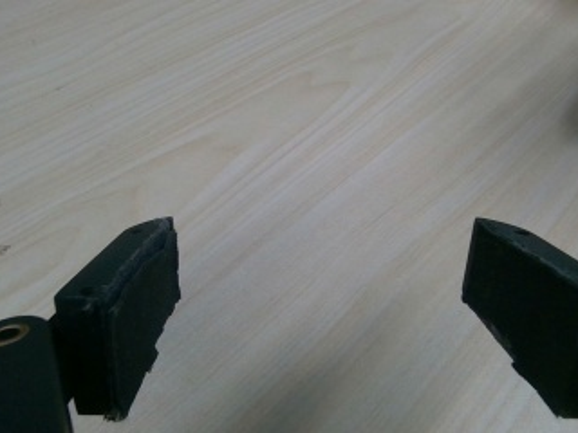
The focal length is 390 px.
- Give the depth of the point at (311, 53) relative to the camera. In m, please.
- It's about 0.24 m away.
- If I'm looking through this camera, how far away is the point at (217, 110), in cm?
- I'd say 21 cm.
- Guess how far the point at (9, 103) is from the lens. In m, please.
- Estimated at 0.21 m.
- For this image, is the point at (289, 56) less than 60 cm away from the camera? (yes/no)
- yes
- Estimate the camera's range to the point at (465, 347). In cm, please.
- 15 cm, roughly.
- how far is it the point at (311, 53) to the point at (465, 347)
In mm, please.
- Best guess: 187 mm.
